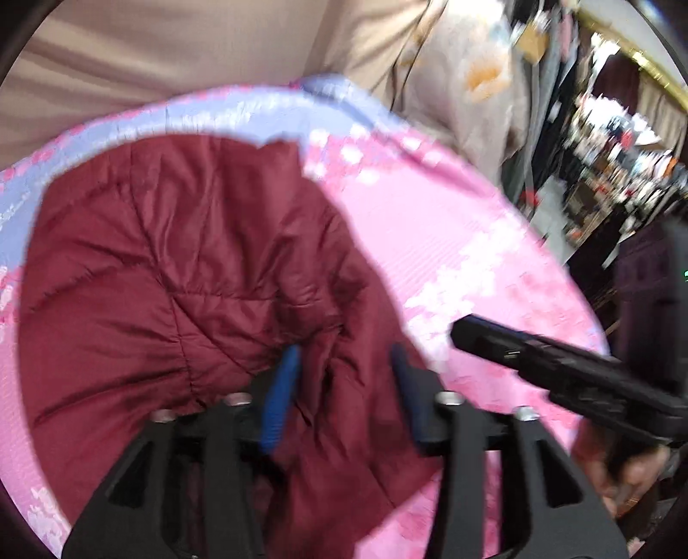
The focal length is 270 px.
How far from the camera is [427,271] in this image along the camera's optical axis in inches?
10.53

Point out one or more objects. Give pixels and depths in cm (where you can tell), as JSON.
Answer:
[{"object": "floral cloth", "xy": [473, 78], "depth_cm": 37.1}, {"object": "dark red quilted jacket", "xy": [185, 275]}]

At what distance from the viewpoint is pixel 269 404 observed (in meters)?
0.07

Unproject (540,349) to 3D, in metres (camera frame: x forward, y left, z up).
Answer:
(0.134, -0.127, -0.044)

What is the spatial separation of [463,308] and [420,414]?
0.664 ft

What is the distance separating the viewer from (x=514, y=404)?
190 millimetres

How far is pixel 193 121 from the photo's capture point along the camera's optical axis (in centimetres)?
33.1

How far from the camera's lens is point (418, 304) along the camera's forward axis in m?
0.24

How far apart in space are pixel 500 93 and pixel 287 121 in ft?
1.41

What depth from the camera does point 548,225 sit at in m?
2.31

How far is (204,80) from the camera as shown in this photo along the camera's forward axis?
356mm

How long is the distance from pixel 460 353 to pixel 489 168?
1.381ft

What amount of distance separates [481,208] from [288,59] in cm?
51.4

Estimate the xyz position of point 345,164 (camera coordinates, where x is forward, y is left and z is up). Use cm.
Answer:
(37.6, -0.1, 17.8)

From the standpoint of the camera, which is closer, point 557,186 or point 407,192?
point 407,192

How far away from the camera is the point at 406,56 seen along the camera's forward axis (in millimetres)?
439

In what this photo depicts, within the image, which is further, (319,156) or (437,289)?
(319,156)

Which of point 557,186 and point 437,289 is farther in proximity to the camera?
point 557,186
